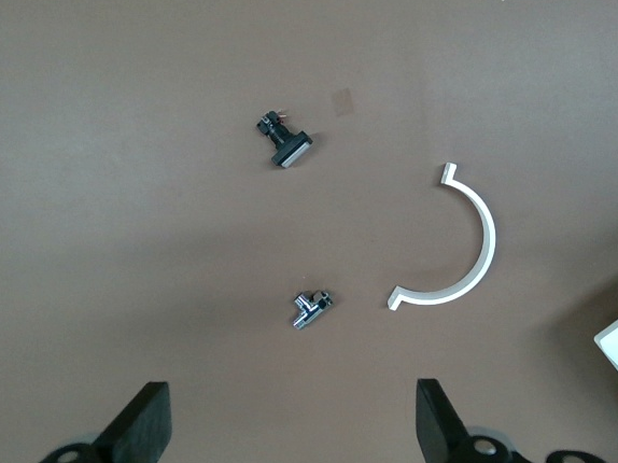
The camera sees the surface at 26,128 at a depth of 54.8 centimeters.
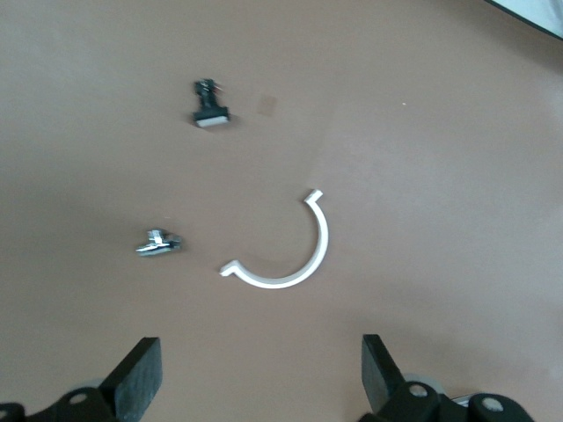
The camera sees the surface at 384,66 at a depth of 52.4 centimeters.
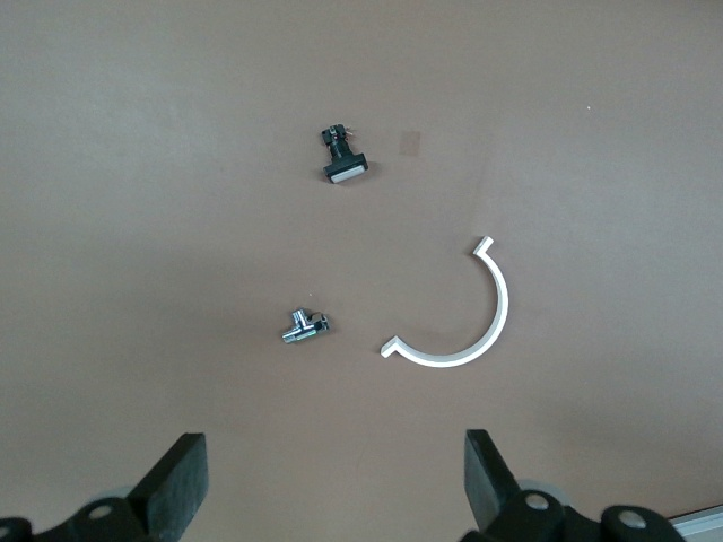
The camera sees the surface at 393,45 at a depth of 52.2 centimeters.
